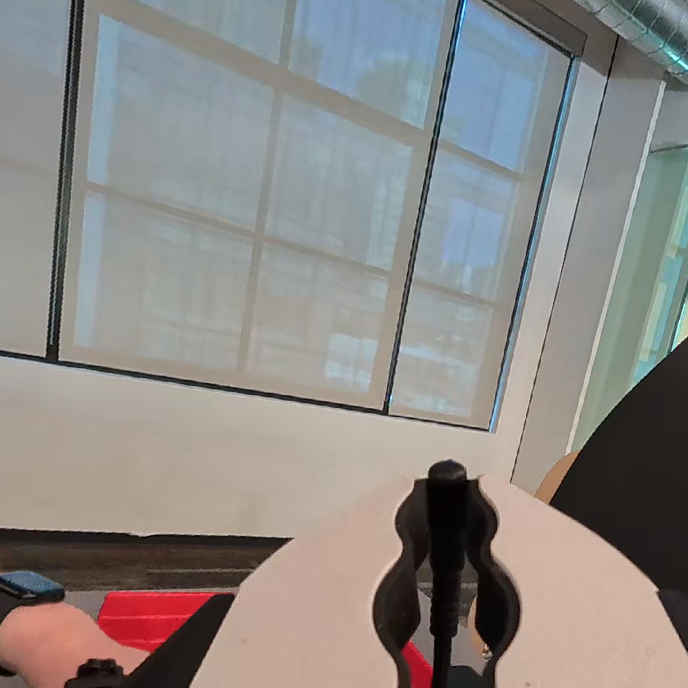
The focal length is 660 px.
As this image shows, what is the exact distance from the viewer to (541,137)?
3868 millimetres

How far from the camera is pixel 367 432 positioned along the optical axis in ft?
11.53

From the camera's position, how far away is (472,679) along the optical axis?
2.501 ft

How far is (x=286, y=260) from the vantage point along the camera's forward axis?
11.094 feet

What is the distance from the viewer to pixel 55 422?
116.47 inches

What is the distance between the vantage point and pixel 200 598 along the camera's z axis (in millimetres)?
672

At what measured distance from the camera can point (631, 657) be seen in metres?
0.07

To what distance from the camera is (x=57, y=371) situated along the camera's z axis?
9.710 feet
